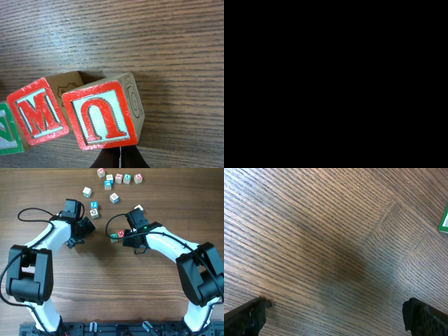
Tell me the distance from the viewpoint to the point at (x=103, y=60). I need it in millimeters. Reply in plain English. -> 96 millimetres, roughly.
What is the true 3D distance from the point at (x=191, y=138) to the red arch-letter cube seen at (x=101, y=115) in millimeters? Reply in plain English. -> I get 59 millimetres.
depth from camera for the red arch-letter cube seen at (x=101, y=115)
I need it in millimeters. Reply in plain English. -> It's 67 millimetres away.
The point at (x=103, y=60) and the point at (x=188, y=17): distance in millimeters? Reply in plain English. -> The distance is about 53 millimetres.
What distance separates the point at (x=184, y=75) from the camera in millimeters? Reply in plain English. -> It's about 83 millimetres away.
